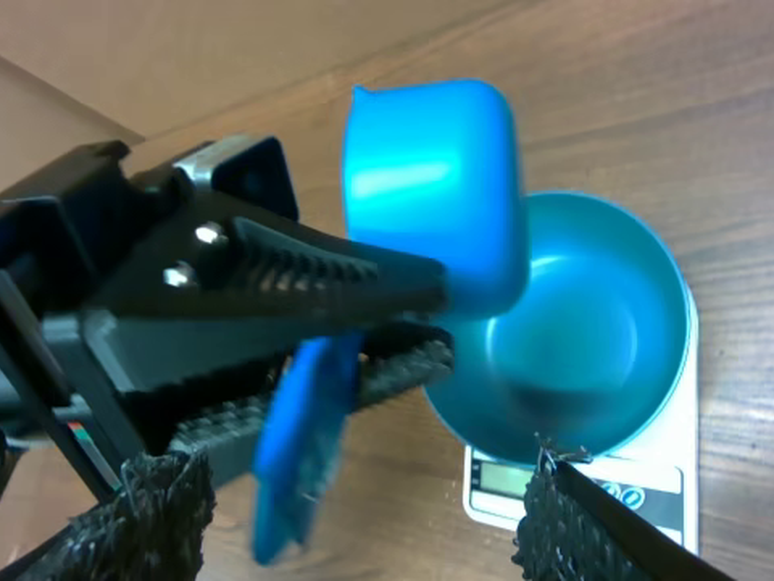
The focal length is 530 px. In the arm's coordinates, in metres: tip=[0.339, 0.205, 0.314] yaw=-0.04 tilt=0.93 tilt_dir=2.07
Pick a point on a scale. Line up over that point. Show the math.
Scale: pixel (647, 470)
Spot straight below the gripper: (643, 470)
Error right in the picture ≈ 0.002 m
Error up in the picture ≈ 0.000 m
Picture right, in the arm's axes = (cos(yaw), sin(yaw)) = (cos(-0.04), sin(-0.04)) = (0.999, -0.040)
Picture up, in the arm's axes = (-sin(yaw), cos(yaw)) = (0.040, 0.999)
Move = error right * picture right + error up * picture up = 0.002 * (0.999, -0.040) + 0.000 * (0.040, 0.999) = (0.002, 0.000) m
Target = tip + move = (0.339, 0.205) + (0.002, 0.000) = (0.341, 0.205) m
Distance to move = sqrt(0.002^2 + 0.000^2) = 0.002 m
Lined up already (within 0.02 m)? 0.002 < 0.02, so yes
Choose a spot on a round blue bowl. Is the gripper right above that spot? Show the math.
Round blue bowl: pixel (573, 362)
Spot straight below the gripper: (643, 470)
Error right in the picture ≈ -0.033 m
Error up in the picture ≈ 0.071 m
Picture right, in the arm's axes = (cos(yaw), sin(yaw)) = (cos(-0.04), sin(-0.04)) = (0.999, -0.040)
Picture up, in the arm's axes = (-sin(yaw), cos(yaw)) = (0.040, 0.999)
Move = error right * picture right + error up * picture up = -0.033 * (0.999, -0.040) + 0.071 * (0.040, 0.999) = (-0.030, 0.072) m
Target = tip + move = (0.339, 0.205) + (-0.030, 0.072) = (0.309, 0.277) m
Distance to move = sqrt((-0.030)^2 + 0.072^2) = 0.078 m
Lined up (within 0.02 m)? 0.078 >= 0.02, so no
